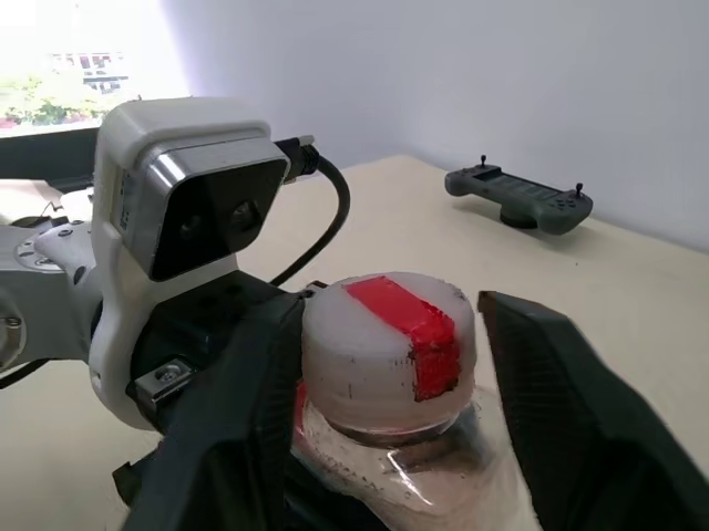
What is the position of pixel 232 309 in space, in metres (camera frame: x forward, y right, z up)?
(0.155, -0.041, -0.015)

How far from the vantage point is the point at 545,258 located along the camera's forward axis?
55.0cm

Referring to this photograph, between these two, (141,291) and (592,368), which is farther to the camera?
(141,291)

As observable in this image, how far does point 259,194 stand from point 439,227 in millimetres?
521

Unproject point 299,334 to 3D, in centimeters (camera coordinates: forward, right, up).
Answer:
(9.4, -1.1, -1.5)

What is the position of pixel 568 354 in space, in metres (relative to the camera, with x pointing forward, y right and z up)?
(0.070, 0.035, -0.014)

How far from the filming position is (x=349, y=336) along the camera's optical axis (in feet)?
0.295

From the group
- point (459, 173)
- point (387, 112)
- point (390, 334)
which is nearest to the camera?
point (390, 334)

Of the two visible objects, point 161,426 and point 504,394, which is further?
point 161,426

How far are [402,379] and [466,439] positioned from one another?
0.029m

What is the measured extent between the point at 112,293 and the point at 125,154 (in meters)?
0.053

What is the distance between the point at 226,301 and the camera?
0.522 ft

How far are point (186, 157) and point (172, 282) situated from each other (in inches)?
2.25

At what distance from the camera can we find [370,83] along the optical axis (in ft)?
2.989

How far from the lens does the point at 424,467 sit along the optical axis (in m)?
0.097

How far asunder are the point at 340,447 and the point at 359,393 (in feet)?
0.067

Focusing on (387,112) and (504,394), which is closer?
(504,394)

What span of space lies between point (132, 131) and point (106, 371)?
0.277ft

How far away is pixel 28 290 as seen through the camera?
18.2cm

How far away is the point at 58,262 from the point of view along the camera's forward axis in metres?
0.185

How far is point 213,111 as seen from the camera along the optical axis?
0.415 ft

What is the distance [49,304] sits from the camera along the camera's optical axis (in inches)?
7.31

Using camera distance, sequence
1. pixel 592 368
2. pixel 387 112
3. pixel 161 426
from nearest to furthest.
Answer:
1. pixel 592 368
2. pixel 161 426
3. pixel 387 112
